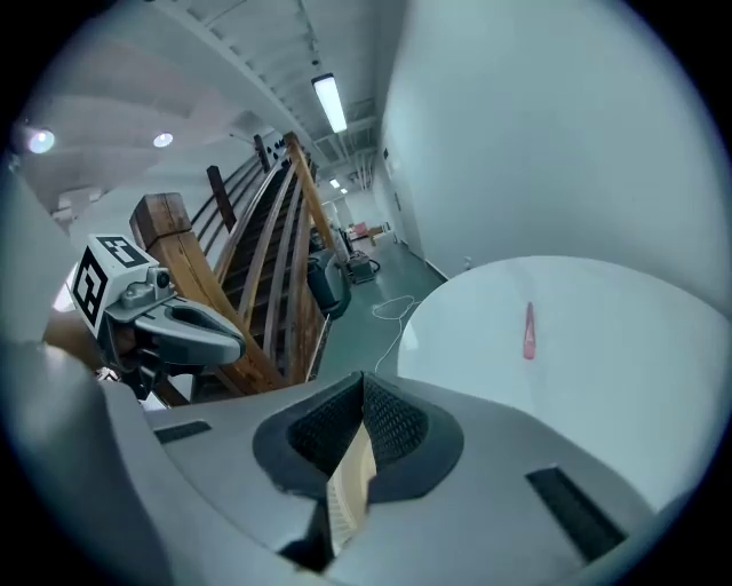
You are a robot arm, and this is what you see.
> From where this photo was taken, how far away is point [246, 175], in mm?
Depth: 2697 mm.
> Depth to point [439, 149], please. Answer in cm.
Looks like 96 cm.
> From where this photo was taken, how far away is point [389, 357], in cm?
It's about 122 cm away.
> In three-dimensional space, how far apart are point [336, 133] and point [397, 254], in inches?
My estimate is 95 in.
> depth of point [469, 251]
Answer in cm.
Roughly 113 cm from the viewpoint.
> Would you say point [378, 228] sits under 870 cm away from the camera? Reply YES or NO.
YES
